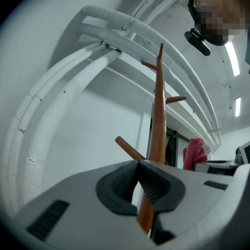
How far is it from the surface at (124, 73) over to the pole at (158, 122)? [centimeters]
Answer:
84 cm
How far is it from the surface at (137, 73) over to the surface at (194, 73)? [centimeters]
Answer:
60 cm
How far is it from the surface at (186, 114) over to the surface at (197, 110)? [centimeters]
Answer:
20 cm
How far is it from the surface at (155, 152) over to the surface at (185, 143)? [centimeters]
Answer:
194 cm
